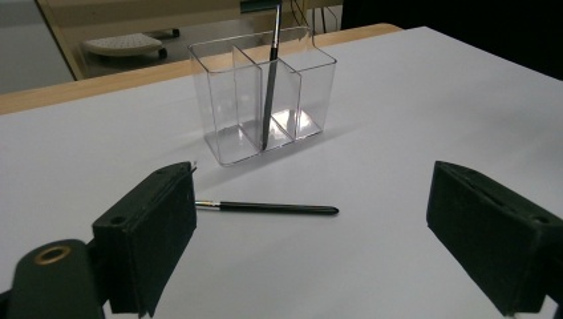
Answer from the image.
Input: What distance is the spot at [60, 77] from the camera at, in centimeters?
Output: ~119.1 cm
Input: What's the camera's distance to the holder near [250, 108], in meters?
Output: ~0.255 m
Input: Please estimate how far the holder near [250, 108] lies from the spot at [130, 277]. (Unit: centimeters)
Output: ~20.4 cm
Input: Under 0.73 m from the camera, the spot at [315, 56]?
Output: yep
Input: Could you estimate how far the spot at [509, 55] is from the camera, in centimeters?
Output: ~101.6 cm
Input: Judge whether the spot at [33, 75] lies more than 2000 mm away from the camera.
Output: nope
